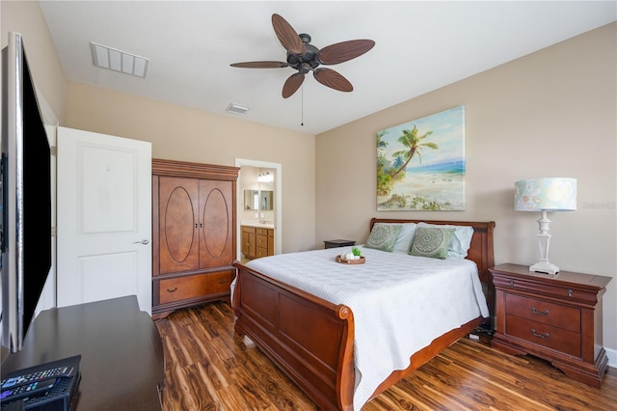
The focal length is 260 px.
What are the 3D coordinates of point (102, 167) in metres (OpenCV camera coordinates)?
(-2.06, -0.38, 2.64)

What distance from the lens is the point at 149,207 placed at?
9.66ft

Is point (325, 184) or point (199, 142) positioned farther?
point (325, 184)

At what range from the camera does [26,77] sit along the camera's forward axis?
0.74m

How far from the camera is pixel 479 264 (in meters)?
2.85

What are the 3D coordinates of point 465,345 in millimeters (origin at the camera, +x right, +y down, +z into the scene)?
(1486, 1330, 2504)

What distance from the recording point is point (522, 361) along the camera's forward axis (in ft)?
7.28

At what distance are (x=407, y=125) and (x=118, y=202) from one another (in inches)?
142

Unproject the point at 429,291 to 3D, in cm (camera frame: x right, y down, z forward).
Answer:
(94, 67, 205)

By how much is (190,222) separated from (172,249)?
1.24 ft

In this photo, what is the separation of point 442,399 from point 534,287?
124 cm

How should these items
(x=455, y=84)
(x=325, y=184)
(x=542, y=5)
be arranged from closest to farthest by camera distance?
(x=542, y=5), (x=455, y=84), (x=325, y=184)

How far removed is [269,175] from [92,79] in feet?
13.3

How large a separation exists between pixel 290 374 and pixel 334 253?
1.47m

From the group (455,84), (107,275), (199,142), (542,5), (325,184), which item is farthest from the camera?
(325,184)

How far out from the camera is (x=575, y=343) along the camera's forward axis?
2.01 m

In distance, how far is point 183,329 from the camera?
2.77 m

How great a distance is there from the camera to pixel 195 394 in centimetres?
181

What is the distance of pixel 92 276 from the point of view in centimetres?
255

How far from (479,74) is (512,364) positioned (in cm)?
288

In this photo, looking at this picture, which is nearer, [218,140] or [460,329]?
[460,329]

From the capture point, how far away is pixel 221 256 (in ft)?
11.6

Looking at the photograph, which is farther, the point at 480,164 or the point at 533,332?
the point at 480,164
